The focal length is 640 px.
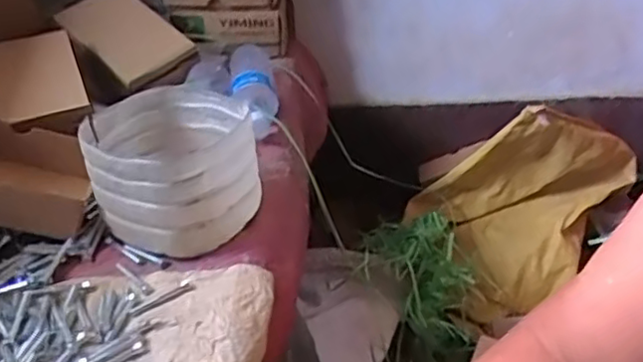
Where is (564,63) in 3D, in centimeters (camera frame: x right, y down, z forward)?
(46.4, -22.5, 122.6)

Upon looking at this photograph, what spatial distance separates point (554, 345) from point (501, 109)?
102.0 centimetres

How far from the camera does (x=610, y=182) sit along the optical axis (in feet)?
4.041

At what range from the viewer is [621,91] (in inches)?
49.45

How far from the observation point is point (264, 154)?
2.678 ft

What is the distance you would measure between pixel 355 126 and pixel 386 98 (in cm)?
9.5

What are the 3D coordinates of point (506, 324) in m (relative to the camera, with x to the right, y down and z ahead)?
(0.316, 0.246, 1.100)

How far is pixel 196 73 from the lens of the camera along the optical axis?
97.6cm

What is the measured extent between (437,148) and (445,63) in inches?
7.07

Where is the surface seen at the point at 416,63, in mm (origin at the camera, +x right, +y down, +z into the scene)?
(186, -231, 1258)

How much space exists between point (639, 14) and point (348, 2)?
527 mm

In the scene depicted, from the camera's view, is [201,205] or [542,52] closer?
[201,205]

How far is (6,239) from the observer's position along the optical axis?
687 mm

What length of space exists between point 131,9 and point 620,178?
947mm

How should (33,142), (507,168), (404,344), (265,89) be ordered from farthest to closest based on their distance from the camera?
(507,168) > (404,344) > (265,89) > (33,142)

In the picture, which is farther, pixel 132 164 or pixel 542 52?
pixel 542 52

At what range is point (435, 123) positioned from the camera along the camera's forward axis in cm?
130.8

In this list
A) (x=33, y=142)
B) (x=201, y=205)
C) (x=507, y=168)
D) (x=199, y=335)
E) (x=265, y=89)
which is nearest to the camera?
(x=199, y=335)

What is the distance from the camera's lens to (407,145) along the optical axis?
4.296 ft

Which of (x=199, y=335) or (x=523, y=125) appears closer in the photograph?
(x=199, y=335)

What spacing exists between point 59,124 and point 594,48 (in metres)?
0.947

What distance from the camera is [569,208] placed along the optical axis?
1.189 meters

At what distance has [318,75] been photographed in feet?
3.998
